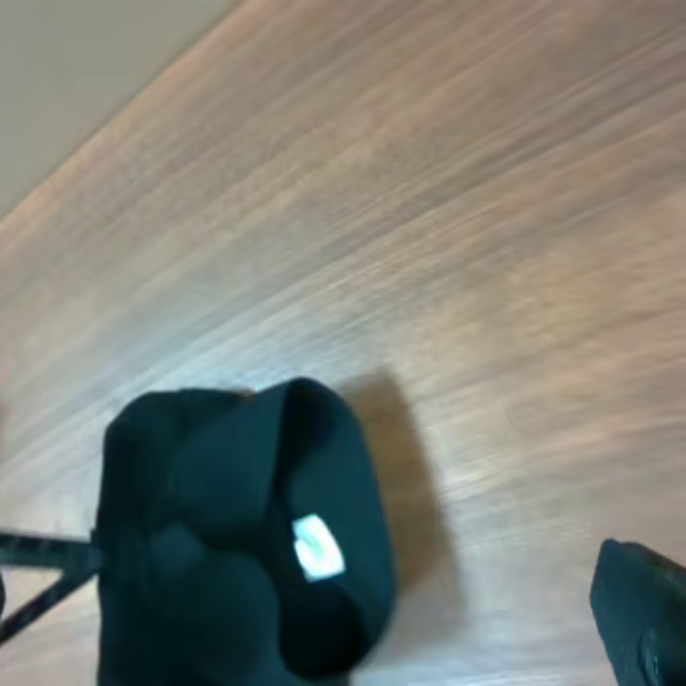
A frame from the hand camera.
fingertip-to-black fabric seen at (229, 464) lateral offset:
left: 5 cm
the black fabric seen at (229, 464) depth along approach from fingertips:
23 cm
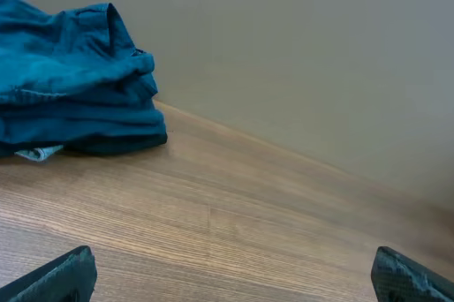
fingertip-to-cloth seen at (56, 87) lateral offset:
left: 18 cm
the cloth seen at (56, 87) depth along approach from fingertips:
21 cm
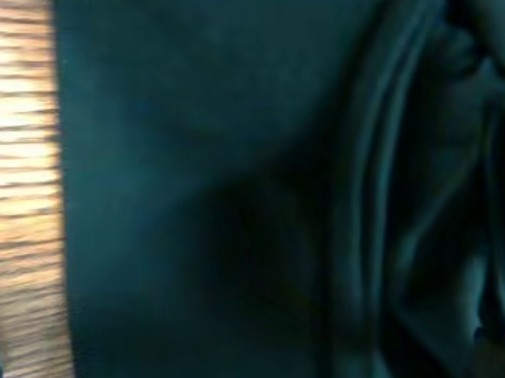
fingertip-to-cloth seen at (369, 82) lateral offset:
right: 3 cm
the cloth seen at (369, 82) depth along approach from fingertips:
4 cm
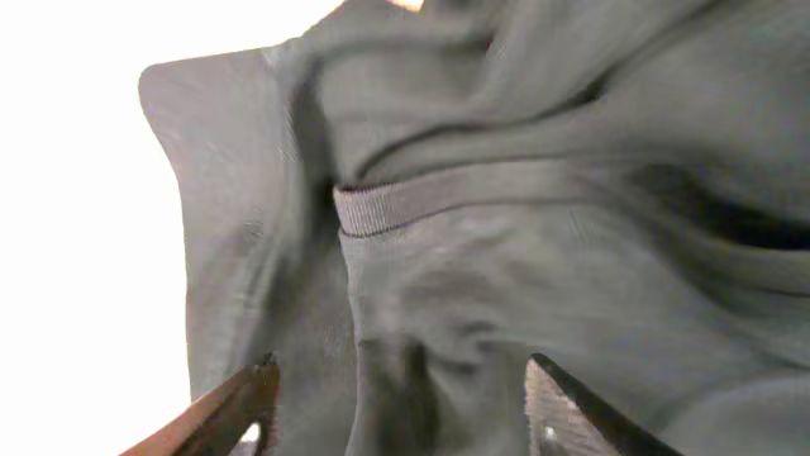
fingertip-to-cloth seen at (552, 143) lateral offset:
right: 5 cm
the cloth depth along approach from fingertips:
8 cm
